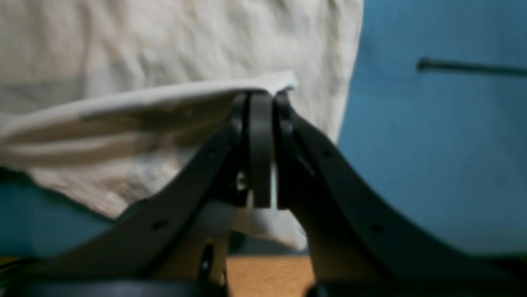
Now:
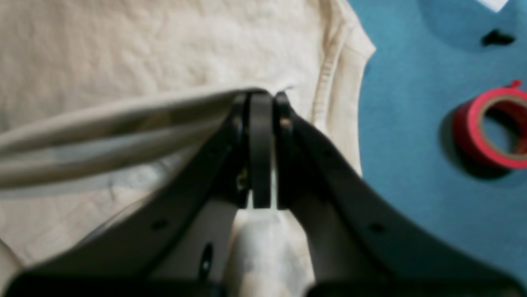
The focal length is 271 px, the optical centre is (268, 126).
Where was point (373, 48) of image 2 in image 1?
out of view
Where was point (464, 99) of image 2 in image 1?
out of view
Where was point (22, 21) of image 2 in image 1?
out of view
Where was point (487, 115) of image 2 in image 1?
out of view
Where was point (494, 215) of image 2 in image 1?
out of view
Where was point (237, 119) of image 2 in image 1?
on the gripper
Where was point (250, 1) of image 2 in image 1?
out of view
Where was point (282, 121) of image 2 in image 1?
on the gripper
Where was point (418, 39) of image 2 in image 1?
out of view
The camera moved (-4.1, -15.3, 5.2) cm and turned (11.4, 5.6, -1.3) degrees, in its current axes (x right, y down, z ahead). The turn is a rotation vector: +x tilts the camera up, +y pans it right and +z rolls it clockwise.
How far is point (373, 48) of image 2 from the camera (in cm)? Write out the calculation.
In image 1: out of view, so can't triangulate
Depth ≈ 17.4 cm
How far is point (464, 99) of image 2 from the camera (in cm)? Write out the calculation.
In image 1: out of view, so can't triangulate
Depth ≈ 17.1 cm
